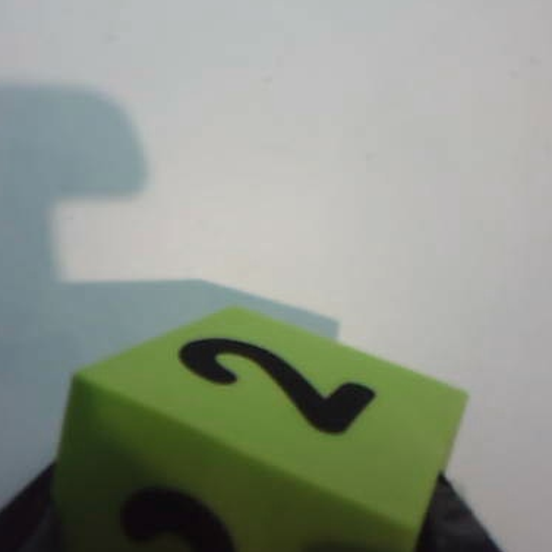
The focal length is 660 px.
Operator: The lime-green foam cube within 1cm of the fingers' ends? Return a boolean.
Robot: false
